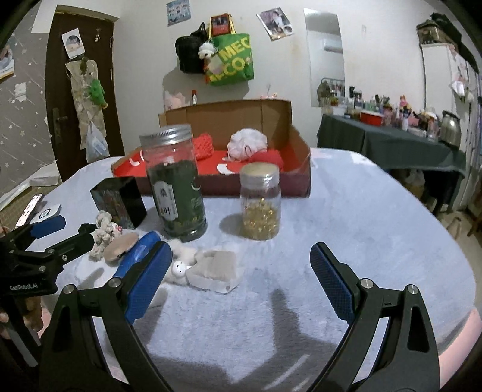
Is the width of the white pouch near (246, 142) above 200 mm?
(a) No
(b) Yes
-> a
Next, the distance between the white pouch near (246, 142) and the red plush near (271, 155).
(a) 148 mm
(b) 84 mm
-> b
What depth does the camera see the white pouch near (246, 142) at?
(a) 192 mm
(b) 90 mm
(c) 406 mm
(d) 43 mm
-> c
